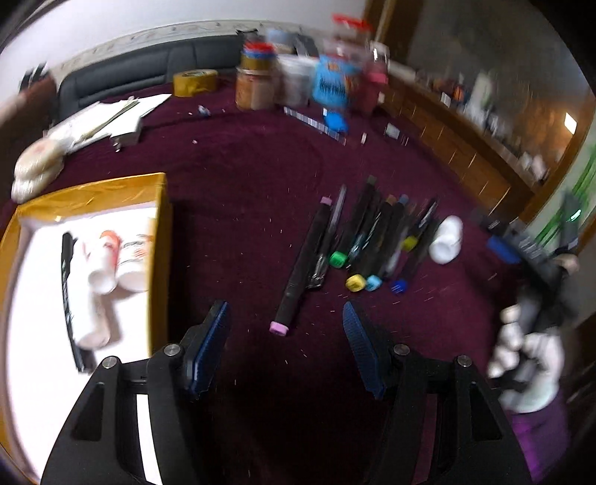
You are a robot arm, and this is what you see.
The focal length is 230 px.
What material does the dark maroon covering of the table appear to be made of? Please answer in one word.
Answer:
Fabric
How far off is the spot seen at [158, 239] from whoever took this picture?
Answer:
5.8 inches
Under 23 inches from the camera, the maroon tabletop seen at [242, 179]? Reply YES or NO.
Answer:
YES
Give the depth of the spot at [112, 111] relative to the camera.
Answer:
13.4 inches
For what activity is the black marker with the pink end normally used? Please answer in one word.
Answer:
Writing
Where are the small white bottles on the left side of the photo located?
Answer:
The small white bottles are in the white box with yellow edges.
